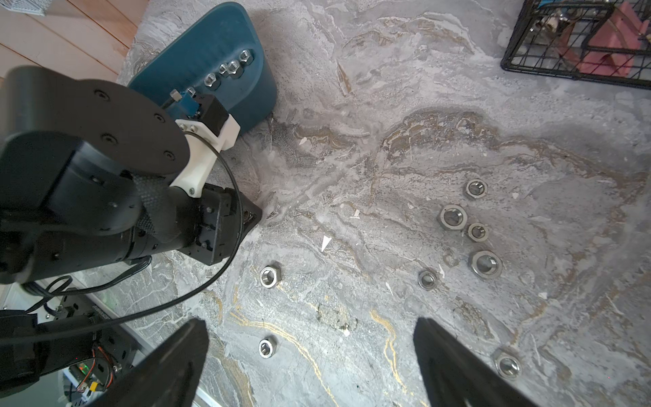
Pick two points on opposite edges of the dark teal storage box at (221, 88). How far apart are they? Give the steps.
Physical size ≈ 17.9 cm
Opposite edges: (178, 37), (253, 126)
Size in pixels = √((253 - 178)² + (126 - 37)²) = 116 px
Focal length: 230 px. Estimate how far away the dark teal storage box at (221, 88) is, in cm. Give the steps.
Depth = focal length · physical size / size in pixels = 230 · 17.9 / 116 = 35.5 cm
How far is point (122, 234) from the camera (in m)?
0.163
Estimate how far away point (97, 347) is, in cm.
35.0
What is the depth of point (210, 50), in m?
0.370
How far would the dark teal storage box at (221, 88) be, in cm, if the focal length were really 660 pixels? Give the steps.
Depth = focal length · physical size / size in pixels = 660 · 17.9 / 116 = 101.8 cm
